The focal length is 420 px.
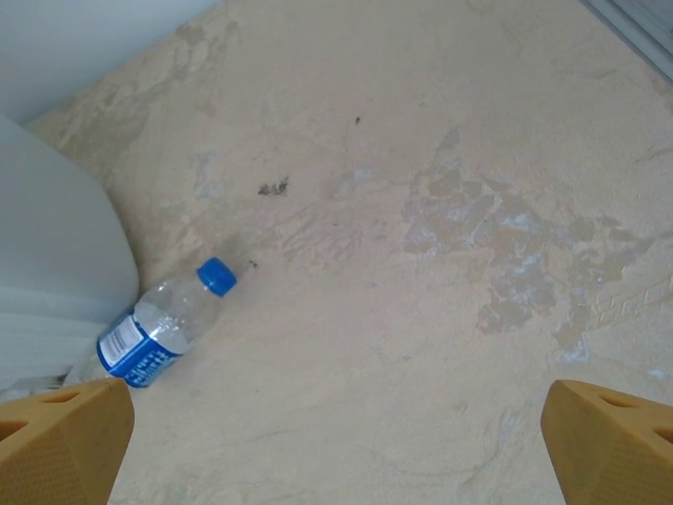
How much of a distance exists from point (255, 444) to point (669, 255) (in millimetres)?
330

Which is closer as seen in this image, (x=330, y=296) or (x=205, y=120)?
(x=330, y=296)

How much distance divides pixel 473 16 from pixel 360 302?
0.941 feet

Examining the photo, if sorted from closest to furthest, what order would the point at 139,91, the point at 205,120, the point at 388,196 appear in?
the point at 388,196 < the point at 205,120 < the point at 139,91

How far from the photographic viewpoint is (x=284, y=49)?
43.6 centimetres

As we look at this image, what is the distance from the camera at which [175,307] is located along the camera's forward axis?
32.0 cm

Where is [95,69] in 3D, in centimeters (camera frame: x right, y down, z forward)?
(-29.6, -22.3, 50.8)

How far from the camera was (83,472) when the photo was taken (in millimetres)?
78

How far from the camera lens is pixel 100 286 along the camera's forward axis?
32.9cm

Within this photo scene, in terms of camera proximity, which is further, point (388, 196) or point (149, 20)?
point (149, 20)

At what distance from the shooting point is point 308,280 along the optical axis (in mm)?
350

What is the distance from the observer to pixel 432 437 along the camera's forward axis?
28.9cm

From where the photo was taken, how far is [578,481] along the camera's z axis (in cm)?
8.1

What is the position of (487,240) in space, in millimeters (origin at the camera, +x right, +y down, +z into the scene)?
(119, -7, 320)

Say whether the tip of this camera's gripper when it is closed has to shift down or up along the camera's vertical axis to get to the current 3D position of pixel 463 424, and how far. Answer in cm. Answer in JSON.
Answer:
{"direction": "down", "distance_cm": 8.7}

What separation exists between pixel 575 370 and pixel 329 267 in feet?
0.634

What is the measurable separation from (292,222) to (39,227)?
19.0 centimetres

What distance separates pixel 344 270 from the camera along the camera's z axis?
0.344 metres

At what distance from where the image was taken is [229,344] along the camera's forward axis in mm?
352

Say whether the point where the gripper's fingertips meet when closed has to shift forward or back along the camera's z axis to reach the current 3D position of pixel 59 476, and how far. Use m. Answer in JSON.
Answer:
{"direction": "back", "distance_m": 0.021}

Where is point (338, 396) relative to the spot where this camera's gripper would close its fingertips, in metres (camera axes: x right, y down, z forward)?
(0.002, 0.077, 0.221)

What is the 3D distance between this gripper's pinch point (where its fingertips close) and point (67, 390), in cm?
5.7

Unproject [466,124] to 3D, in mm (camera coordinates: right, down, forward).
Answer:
(113, -107, 353)

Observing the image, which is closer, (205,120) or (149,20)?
(205,120)

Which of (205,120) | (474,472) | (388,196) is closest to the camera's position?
(474,472)

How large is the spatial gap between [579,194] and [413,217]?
0.410 ft

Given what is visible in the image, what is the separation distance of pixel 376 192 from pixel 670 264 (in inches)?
8.51
